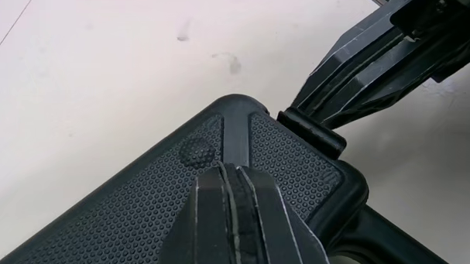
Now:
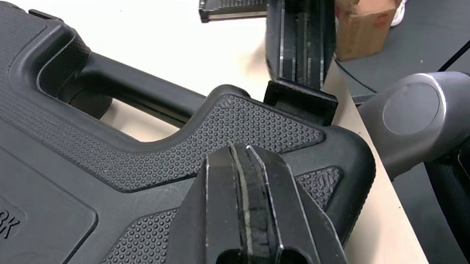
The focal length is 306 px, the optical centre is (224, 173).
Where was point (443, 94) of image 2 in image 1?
out of view
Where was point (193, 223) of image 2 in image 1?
on the gripper
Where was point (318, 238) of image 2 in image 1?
on the gripper
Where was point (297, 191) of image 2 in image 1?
on the gripper
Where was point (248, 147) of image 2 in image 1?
on the gripper
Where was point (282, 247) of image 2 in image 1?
on the gripper
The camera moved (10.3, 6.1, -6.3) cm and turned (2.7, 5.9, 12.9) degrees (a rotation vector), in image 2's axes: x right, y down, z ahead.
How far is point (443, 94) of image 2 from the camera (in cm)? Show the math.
In image 1: out of view, so can't triangulate
Estimated depth ≈ 30.2 cm
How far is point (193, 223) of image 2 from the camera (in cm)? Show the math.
In image 1: it moves with the camera, so can't triangulate
Estimated depth ≈ 6.5 cm
